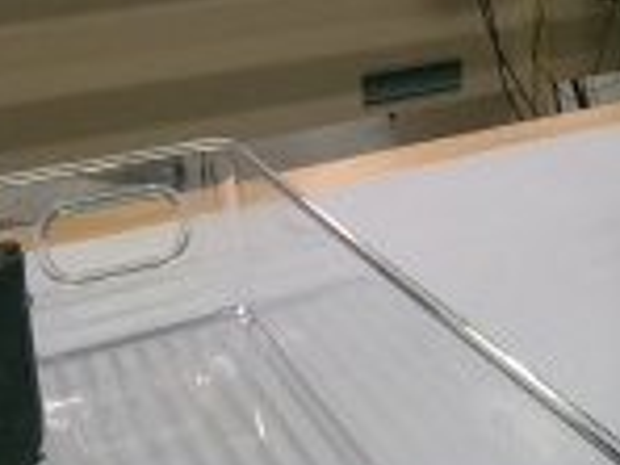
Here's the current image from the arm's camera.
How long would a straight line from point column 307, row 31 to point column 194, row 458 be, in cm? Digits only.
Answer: 136.0
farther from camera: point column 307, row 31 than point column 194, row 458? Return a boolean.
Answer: True
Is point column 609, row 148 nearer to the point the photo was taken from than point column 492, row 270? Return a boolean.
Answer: False
